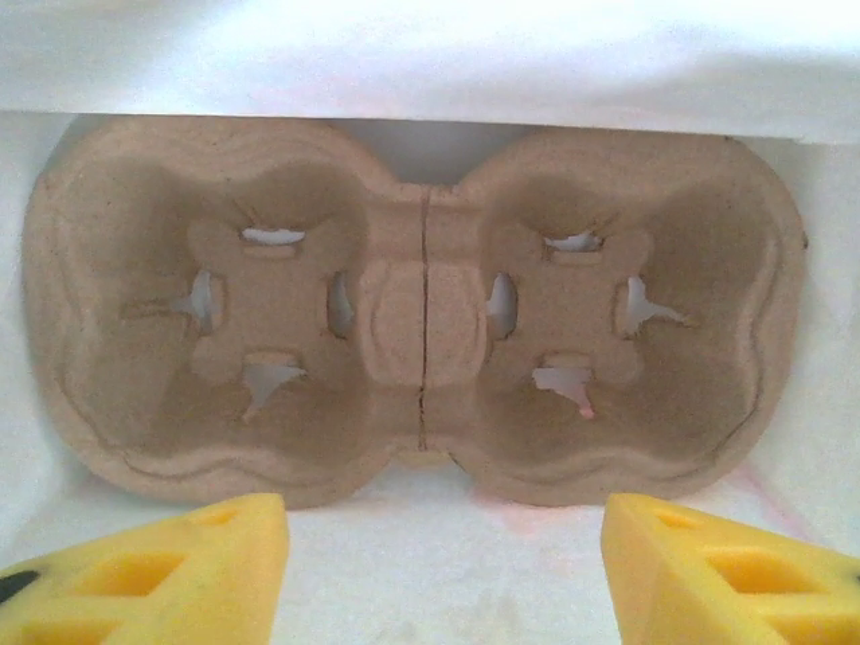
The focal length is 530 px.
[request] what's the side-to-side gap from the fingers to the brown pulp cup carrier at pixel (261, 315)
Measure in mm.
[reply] 66 to the left
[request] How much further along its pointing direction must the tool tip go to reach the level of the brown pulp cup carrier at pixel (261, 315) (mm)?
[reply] 104
